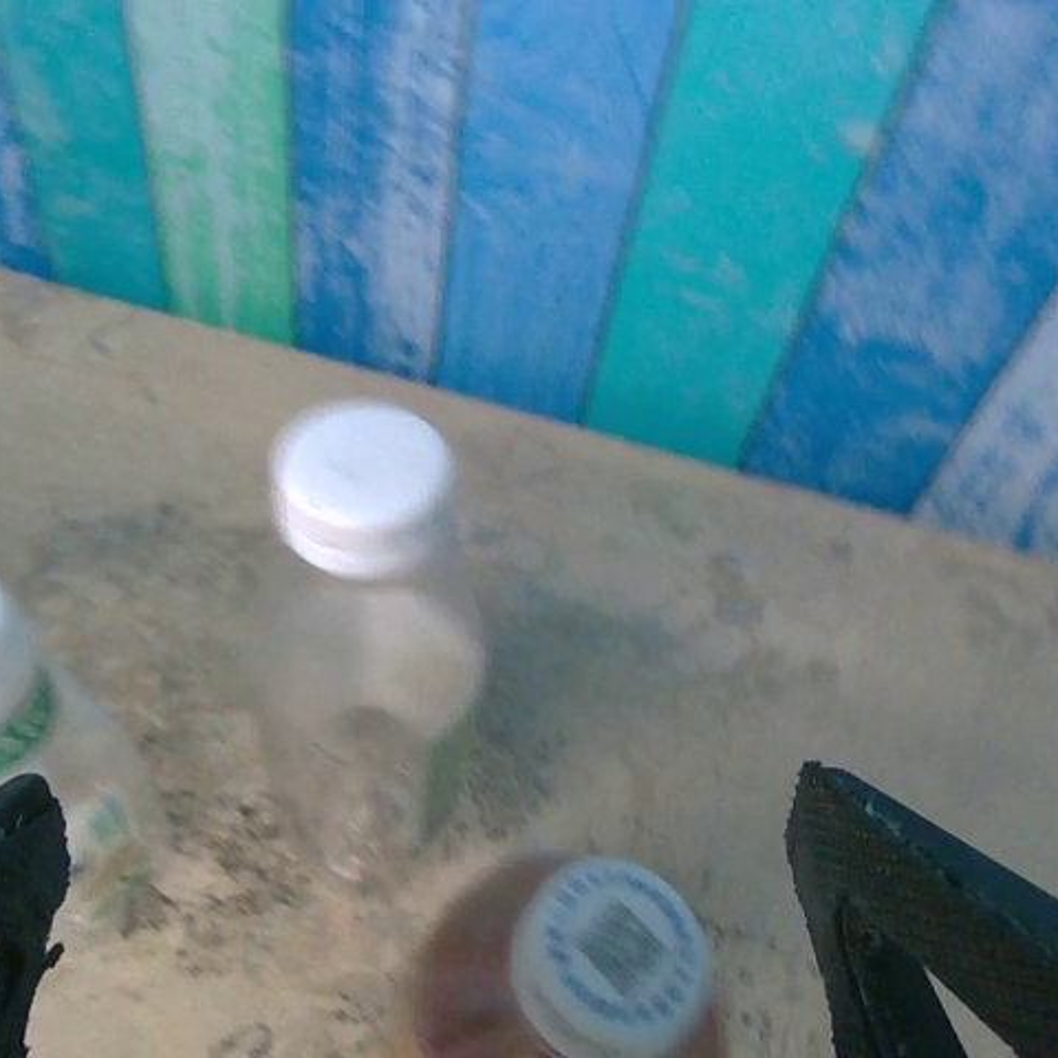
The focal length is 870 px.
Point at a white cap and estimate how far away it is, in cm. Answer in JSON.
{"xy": [611, 957], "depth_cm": 14.3}
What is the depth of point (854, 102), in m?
0.361
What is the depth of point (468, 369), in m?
0.528
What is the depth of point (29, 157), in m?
0.540
